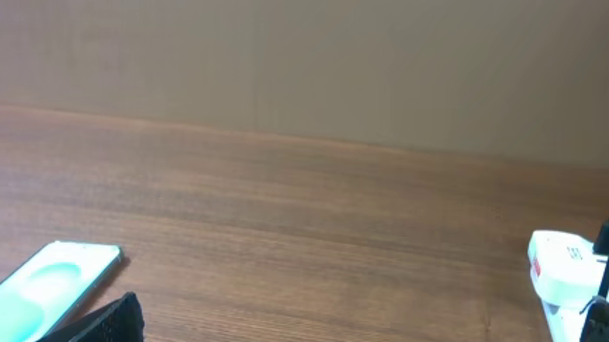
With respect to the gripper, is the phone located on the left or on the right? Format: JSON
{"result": "left"}
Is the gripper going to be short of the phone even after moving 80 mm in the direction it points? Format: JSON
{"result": true}
